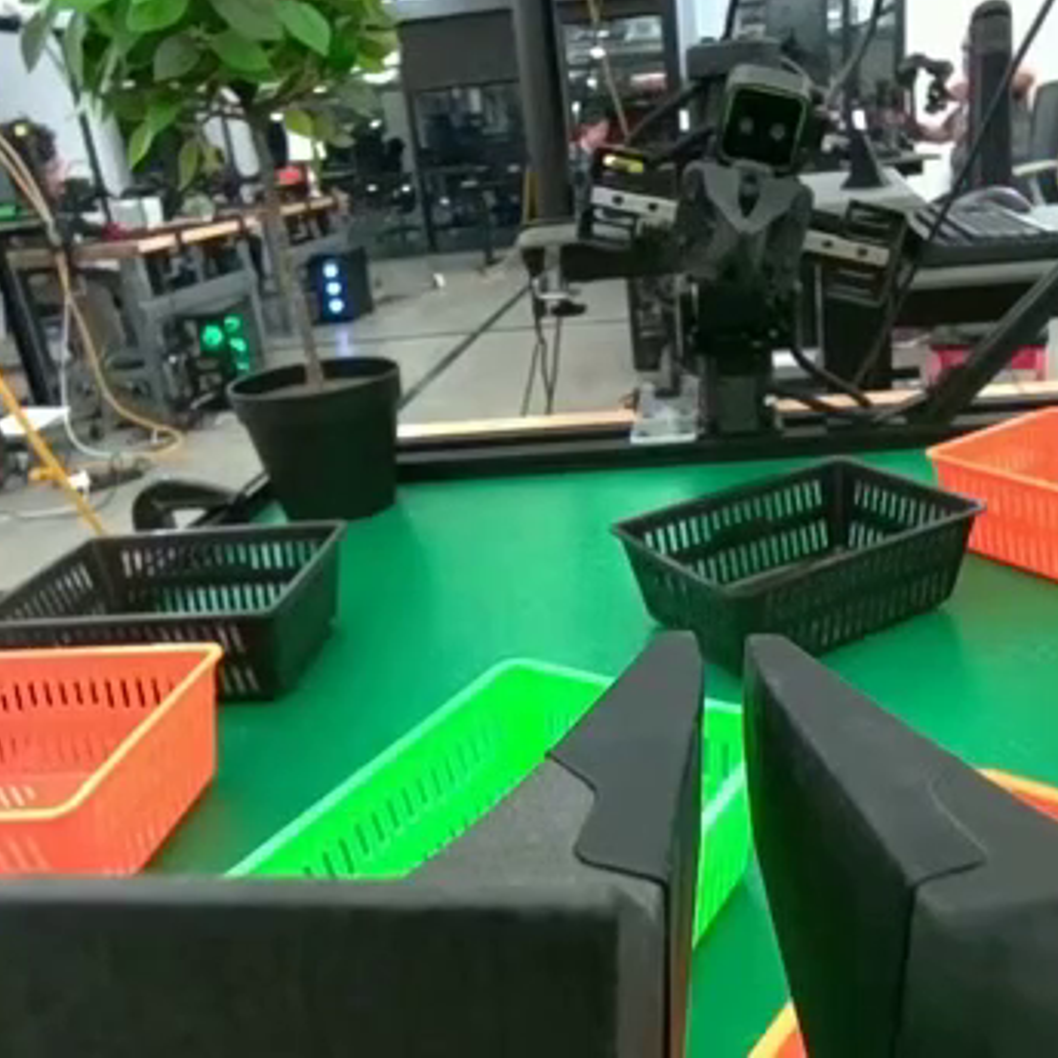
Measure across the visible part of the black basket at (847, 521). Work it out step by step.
Actual span ≈ 16.9 cm
Edge pixels: (648, 608), (978, 510)
Span in pixels = √((978 − 648)² + (608 − 510)²) = 344 px
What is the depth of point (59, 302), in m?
3.744
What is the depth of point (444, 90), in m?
4.220
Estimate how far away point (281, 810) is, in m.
0.401
